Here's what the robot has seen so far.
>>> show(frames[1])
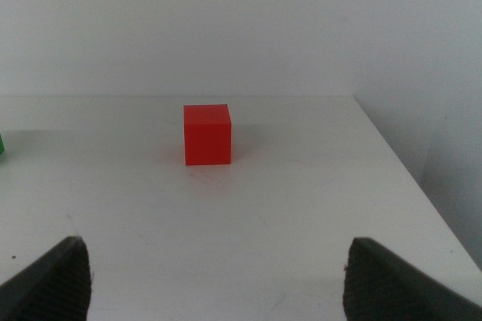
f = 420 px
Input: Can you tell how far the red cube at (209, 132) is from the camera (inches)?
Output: approx. 17.4 in
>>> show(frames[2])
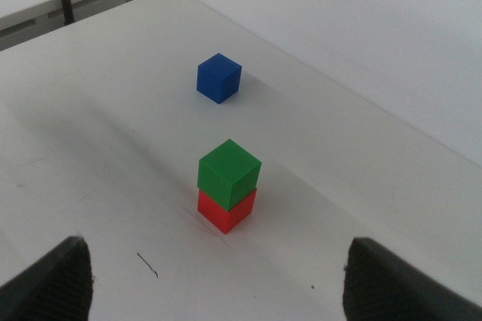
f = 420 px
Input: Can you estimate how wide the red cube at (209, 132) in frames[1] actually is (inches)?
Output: approx. 1.9 in
